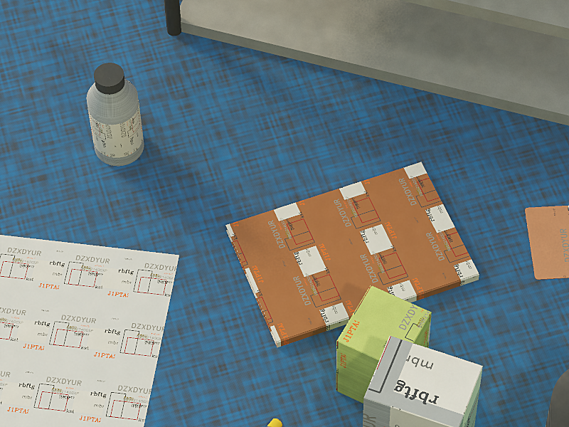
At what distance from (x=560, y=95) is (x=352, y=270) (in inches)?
12.01

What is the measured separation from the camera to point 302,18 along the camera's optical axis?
2.098 m

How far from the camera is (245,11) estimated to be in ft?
6.908

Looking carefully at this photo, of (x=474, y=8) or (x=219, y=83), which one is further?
(x=219, y=83)

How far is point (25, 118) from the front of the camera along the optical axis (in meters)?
2.050

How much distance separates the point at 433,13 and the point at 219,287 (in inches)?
15.91

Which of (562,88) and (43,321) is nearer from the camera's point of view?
(43,321)

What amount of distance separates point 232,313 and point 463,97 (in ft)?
1.163

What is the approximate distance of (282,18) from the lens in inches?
82.62

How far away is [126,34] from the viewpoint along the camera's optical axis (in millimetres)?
2112

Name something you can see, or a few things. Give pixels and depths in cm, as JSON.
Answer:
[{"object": "bottle", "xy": [114, 117], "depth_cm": 194.4}]

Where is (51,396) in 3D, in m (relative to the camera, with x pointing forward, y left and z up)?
(1.862, 0.223, -0.176)

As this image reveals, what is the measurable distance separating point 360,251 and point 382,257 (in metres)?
0.022

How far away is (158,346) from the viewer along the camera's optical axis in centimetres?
189.1

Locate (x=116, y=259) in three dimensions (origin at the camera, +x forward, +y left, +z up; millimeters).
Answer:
(1949, 169, -46)

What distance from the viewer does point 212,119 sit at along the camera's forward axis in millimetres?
2045

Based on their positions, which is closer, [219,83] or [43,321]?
[43,321]

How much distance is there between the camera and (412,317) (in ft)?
5.888
